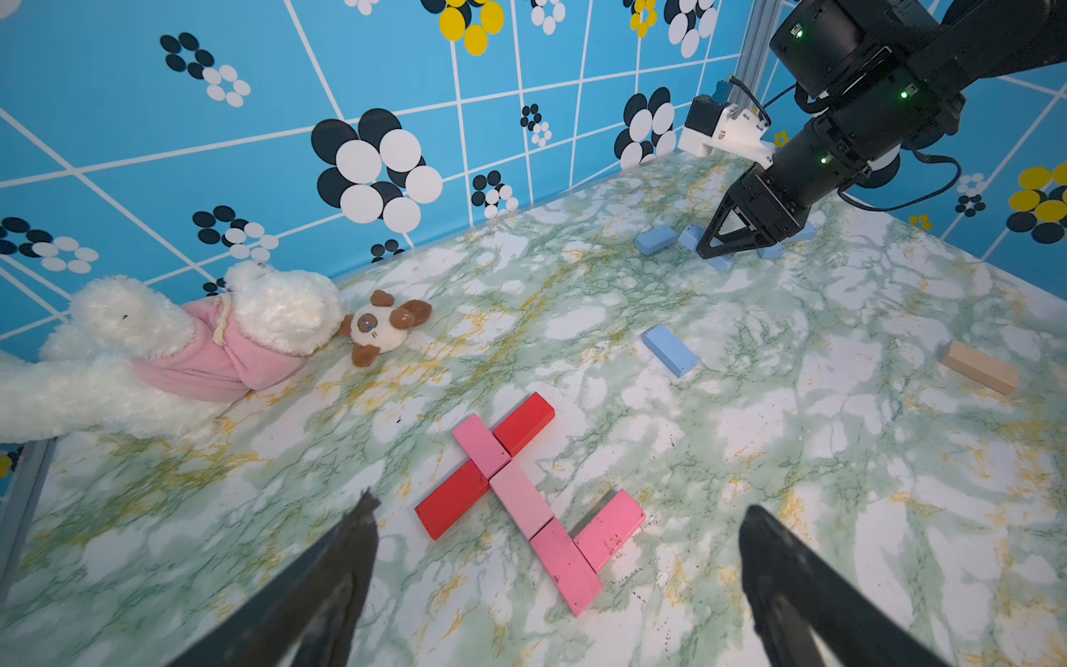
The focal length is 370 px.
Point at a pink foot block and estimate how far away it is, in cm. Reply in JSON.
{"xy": [620, 517], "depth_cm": 32.3}
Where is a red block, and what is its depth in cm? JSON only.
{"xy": [535, 413], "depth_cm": 39.1}
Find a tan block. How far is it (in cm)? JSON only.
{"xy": [965, 359], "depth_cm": 41.3}
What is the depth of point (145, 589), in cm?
30.9
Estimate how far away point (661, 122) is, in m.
0.77
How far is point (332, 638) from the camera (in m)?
0.08
